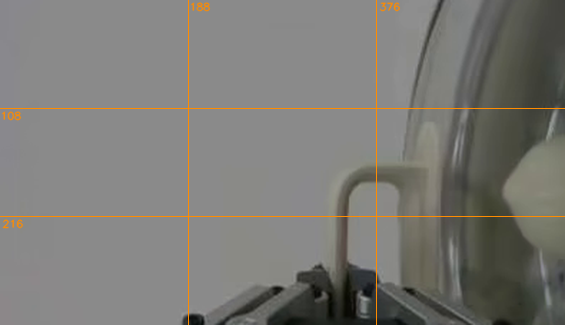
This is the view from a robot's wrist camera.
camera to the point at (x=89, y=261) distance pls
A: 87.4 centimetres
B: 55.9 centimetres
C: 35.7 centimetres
B: 55.9 centimetres

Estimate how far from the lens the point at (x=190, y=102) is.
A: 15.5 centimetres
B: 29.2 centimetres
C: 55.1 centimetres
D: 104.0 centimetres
C: 55.1 centimetres

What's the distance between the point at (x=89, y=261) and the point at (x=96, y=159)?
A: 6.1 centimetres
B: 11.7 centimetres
B: 11.7 centimetres

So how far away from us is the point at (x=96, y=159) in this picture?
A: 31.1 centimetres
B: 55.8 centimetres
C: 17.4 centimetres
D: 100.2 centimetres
B: 55.8 centimetres

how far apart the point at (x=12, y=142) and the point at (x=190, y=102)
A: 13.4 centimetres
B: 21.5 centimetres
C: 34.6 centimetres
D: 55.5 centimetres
B: 21.5 centimetres

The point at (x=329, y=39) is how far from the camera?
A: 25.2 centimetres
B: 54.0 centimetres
B: 54.0 centimetres

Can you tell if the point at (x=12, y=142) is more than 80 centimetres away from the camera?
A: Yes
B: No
B: No

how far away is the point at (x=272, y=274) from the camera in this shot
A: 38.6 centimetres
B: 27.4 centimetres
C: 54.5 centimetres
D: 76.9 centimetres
C: 54.5 centimetres

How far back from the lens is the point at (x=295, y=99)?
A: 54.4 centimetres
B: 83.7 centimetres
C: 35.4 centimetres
A: 54.4 centimetres

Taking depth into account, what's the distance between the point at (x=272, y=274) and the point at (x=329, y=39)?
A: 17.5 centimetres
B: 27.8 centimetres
B: 27.8 centimetres

